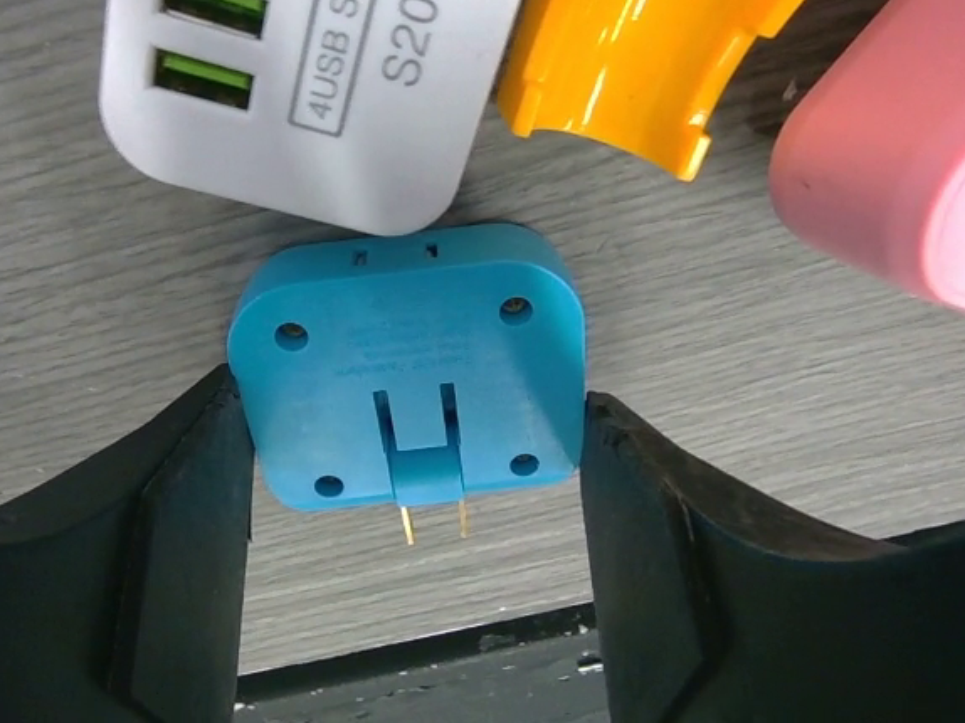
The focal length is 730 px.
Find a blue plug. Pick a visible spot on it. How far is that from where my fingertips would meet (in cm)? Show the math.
Where the fingertips would meet: pixel (428, 411), depth ≈ 14.9 cm
Blue plug: pixel (406, 352), depth ≈ 13.0 cm
Ahead = object depth - fingertip depth = 13.0 - 14.9 = -1.9 cm
Right of the fingertips ≈ -0.4 cm
Down from the fingertips ≈ -1.3 cm
Distance = √(ahead² + right² + down²) = √((-1.9)² + (-0.4)² + (-1.3)²) = 2.3 cm
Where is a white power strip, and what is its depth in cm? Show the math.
Position in the image: (303, 46)
Edges: (101, 75), (495, 75)
Span in the image = 495 - 101 = 394 px
Actual span ≈ 5.0 cm
Depth = focal length · actual span / span in the image = 730 · 5.0 / 394 = 9.3 cm
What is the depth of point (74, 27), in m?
0.116
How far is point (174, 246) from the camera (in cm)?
13.6
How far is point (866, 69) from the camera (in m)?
0.102
